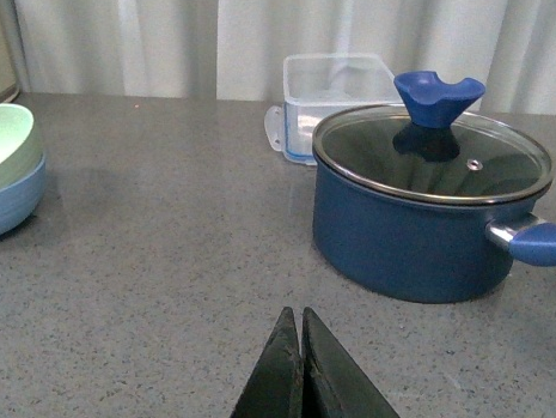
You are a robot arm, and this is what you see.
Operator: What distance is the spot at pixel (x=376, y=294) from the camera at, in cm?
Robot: I'd say 34.8 centimeters.
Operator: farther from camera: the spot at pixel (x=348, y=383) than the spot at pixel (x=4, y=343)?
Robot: no
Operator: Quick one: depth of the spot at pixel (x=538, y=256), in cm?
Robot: It's about 27.8 centimeters away.
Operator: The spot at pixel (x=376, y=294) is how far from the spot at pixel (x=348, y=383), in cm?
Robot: 28.0 centimeters or so.
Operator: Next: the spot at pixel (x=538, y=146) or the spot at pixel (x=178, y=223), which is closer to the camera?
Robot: That would be the spot at pixel (x=538, y=146).
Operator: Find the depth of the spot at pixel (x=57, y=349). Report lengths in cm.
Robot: Somewhere near 28.9 centimeters.
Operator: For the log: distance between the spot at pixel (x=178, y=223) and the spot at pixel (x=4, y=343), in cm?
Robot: Just about 17.1 centimeters.
